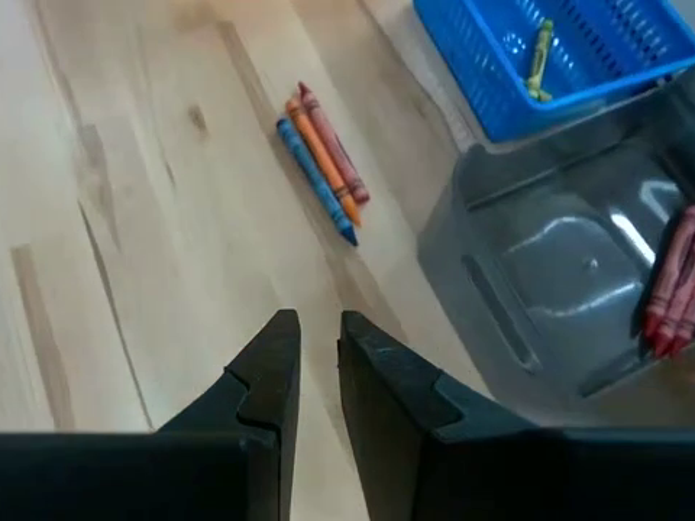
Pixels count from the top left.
Suppose the picture is shown in a mirror. Does the blue bin at 624,41 then appear on the left?
yes
If you push the blue bin at 624,41 toward the centre of the photo, on which side of it are you, left or right?
right
